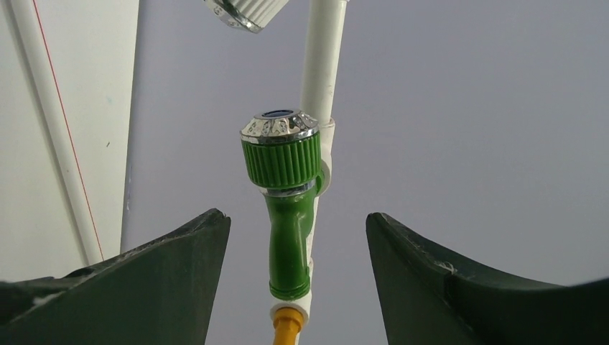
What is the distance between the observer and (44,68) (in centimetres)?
42.7

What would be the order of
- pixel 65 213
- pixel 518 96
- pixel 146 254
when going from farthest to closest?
pixel 518 96
pixel 65 213
pixel 146 254

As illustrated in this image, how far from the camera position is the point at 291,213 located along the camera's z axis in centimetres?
14.9

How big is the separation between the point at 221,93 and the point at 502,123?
614 mm

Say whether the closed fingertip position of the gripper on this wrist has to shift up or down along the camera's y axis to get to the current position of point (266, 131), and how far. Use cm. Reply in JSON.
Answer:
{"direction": "up", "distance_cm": 3.6}

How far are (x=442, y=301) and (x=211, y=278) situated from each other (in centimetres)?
8.3

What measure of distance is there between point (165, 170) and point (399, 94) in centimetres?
54.0

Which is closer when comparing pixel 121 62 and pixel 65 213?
pixel 65 213

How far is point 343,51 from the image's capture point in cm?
66.2

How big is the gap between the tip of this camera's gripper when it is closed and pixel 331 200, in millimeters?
530

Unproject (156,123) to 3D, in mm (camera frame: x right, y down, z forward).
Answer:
(-322, -106, 685)

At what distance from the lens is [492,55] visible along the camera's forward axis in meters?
0.67

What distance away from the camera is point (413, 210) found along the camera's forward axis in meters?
0.67

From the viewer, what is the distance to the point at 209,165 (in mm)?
694

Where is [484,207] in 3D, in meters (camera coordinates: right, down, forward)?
(0.392, 0.078, 0.662)

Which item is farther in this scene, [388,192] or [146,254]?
[388,192]

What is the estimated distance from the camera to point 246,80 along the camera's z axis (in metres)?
0.69

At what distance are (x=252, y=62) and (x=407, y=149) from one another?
38.8 centimetres

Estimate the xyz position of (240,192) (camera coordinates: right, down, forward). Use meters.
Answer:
(-0.138, 0.049, 0.698)

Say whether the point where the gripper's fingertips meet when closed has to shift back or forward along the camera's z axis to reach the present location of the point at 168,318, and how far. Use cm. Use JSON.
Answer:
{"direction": "back", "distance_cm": 7.0}

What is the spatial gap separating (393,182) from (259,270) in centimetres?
35.9

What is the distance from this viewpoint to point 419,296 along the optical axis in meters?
0.08

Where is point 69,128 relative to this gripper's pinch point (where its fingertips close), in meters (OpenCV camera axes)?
(-0.368, -0.086, 0.339)

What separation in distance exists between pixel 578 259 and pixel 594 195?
0.14 meters

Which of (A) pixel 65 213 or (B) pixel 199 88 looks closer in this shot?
(A) pixel 65 213

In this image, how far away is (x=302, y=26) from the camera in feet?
2.25

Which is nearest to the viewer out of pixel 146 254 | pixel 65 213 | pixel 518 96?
pixel 146 254
